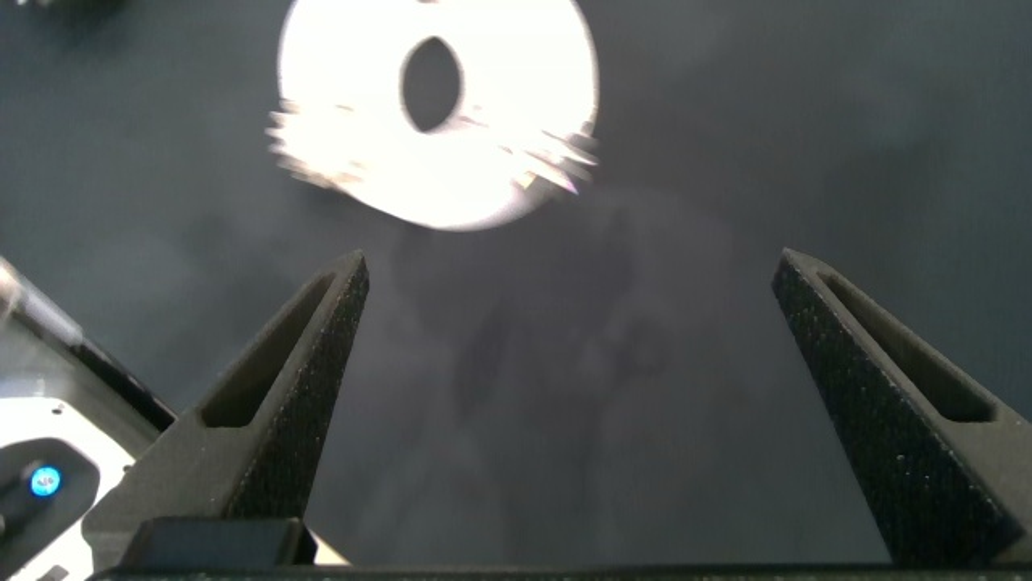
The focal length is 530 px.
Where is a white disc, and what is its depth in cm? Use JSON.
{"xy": [445, 176], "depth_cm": 28.5}
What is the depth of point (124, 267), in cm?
30.0
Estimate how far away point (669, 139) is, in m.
0.29
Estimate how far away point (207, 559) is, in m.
0.06
